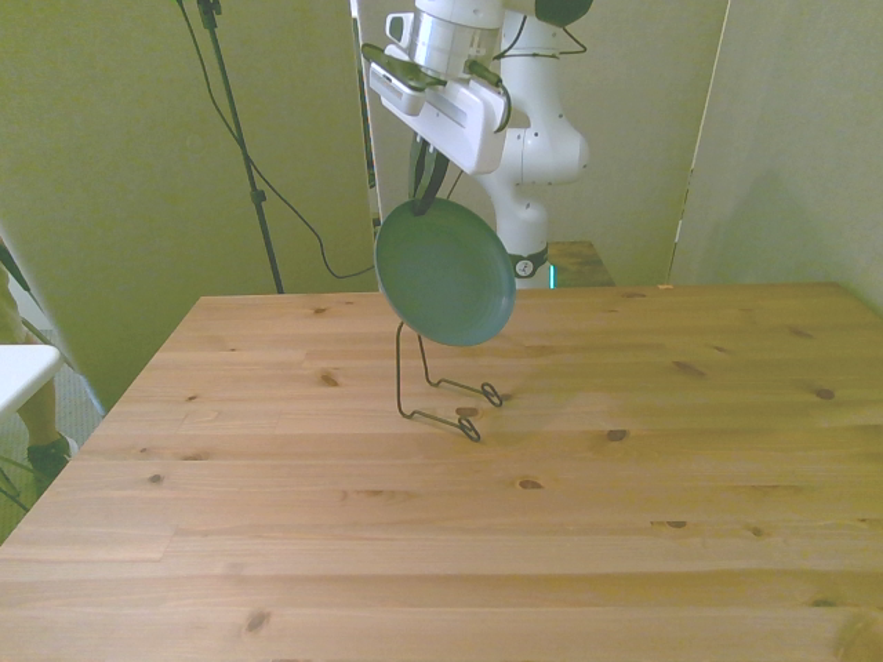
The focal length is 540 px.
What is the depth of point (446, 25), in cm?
50.8
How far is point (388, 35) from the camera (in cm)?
58.9
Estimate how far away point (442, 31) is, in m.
0.512
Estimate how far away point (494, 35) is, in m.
0.529
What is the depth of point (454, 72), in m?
0.534
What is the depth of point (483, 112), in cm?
52.0
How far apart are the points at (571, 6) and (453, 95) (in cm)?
15.4
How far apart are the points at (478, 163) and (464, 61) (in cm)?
9.7
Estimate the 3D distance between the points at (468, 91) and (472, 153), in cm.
5.8
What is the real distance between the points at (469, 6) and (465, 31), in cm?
2.0
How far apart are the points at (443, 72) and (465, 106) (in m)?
0.040
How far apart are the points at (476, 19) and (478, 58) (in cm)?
3.5
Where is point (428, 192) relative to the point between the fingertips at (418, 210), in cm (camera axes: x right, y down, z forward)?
1.3, -1.5, -2.9
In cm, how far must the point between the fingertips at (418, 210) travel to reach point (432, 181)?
5.1
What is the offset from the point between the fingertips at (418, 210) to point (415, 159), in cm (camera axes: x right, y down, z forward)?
-0.2, -5.1, -4.2
